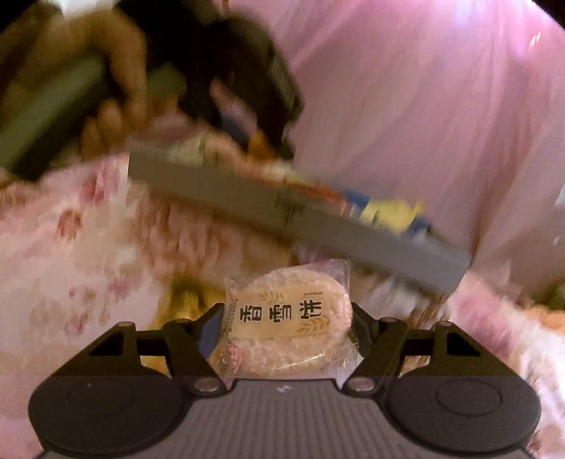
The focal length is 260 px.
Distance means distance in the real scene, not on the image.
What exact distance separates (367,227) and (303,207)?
0.053 metres

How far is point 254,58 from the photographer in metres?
0.112

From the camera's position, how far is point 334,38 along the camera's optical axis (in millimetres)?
421

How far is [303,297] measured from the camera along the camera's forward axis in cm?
12.7

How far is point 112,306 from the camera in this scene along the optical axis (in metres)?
0.182

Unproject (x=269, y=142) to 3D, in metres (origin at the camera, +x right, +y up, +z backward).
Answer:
(-0.012, 0.080, -0.195)

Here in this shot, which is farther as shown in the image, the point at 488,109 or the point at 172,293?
the point at 488,109

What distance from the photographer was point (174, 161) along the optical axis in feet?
0.713

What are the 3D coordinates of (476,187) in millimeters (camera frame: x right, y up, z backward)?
(427, 127, -456)

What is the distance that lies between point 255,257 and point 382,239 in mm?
110

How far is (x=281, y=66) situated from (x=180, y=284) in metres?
0.187

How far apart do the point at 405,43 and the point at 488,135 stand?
0.262 m

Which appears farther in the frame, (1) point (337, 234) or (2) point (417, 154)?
(2) point (417, 154)

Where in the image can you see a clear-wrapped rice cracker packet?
[289, 317]

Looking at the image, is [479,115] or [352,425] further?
[479,115]

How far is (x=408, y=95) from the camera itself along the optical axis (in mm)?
378

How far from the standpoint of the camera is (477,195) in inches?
18.15

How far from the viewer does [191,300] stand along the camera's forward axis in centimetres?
19.9

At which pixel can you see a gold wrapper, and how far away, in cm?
(183, 292), 20.5 cm
